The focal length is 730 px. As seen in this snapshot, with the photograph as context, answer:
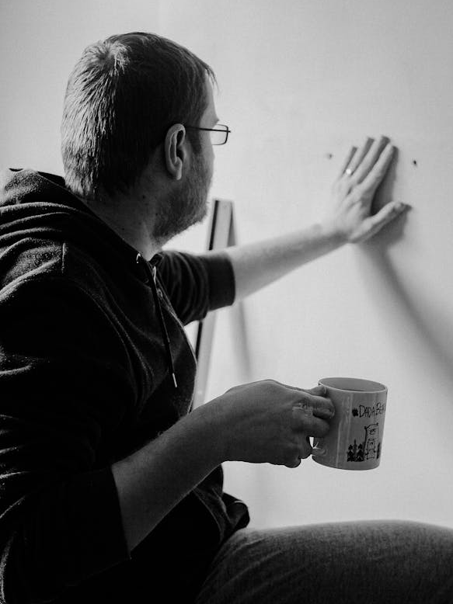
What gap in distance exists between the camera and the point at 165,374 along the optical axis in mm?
1050

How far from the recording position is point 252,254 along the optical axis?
4.82ft

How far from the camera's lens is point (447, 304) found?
4.12ft

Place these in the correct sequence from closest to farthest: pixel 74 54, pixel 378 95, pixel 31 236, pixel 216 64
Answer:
pixel 31 236
pixel 378 95
pixel 216 64
pixel 74 54

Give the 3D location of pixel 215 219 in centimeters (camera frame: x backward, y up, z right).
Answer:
(-165, 19, -2)

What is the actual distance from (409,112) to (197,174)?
403mm

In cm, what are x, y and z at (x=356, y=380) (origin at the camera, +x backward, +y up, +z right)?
(-104, -11, 18)

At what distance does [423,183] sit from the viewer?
1.25 m

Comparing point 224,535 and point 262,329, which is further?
point 262,329

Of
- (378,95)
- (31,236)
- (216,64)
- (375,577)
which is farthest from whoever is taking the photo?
(216,64)

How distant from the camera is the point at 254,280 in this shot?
1474 mm

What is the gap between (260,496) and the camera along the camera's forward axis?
5.49 ft

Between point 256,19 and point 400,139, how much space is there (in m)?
0.44

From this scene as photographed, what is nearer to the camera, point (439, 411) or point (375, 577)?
point (375, 577)

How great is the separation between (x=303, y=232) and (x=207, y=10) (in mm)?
559

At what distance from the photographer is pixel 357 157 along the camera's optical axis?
1.33 m

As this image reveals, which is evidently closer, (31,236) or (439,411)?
(31,236)

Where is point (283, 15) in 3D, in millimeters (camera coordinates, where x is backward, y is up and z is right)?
(-1423, 570, 113)

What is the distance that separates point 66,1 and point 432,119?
1228mm

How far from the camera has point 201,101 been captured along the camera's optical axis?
109 centimetres

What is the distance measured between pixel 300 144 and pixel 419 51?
312mm

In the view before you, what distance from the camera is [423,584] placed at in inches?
43.1

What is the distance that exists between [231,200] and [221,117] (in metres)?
0.18
